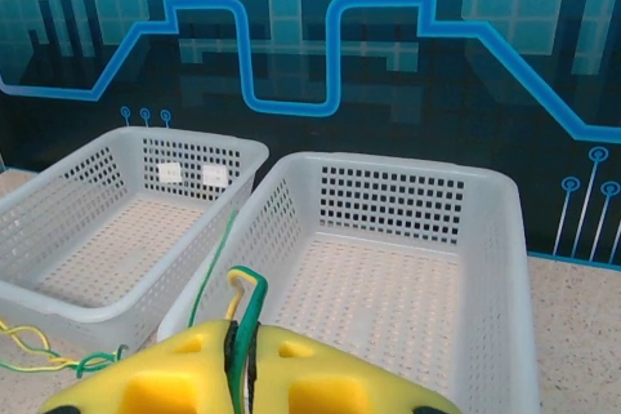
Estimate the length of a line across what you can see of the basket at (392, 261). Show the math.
Actual size: about 28.2 cm
Edge pixels: (248, 201), (532, 331)
Size in the image = sqrt((532 - 248)^2 + (331 - 201)^2) = 312 px
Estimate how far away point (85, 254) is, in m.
0.66
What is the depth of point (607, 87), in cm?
49.4
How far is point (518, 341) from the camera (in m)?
0.35
